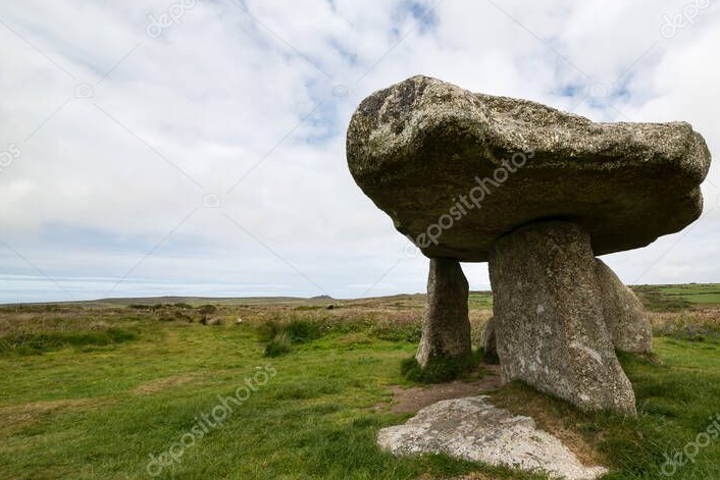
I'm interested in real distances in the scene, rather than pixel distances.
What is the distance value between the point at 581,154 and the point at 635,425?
3589 mm

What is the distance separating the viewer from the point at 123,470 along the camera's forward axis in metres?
5.52

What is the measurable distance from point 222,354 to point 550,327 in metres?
14.2

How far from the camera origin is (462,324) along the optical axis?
10.1 m

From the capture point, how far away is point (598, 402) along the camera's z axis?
5.36 m

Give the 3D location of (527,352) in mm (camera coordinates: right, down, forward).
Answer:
(2845, 1878, 6449)

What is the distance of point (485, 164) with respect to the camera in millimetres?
4944

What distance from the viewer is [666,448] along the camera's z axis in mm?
4234

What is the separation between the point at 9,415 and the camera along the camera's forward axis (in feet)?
30.0

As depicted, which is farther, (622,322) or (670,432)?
(622,322)

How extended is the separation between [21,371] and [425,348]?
526 inches

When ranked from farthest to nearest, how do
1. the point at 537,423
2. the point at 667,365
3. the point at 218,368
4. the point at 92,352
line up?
1. the point at 92,352
2. the point at 218,368
3. the point at 667,365
4. the point at 537,423

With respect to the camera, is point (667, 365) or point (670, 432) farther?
point (667, 365)

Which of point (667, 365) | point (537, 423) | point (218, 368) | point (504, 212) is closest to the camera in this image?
point (537, 423)

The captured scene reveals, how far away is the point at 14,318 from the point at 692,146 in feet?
110

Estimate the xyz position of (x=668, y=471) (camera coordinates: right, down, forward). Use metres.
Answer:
(3.32, 2.48, 3.87)

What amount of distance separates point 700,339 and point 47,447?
68.8ft

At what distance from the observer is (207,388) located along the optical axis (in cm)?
1046

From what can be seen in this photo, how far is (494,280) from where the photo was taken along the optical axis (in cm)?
767

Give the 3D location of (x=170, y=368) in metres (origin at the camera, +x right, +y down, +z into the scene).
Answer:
(-6.00, 4.23, 14.20)

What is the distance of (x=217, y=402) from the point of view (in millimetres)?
8402

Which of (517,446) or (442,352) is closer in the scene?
(517,446)

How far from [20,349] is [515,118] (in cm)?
2061
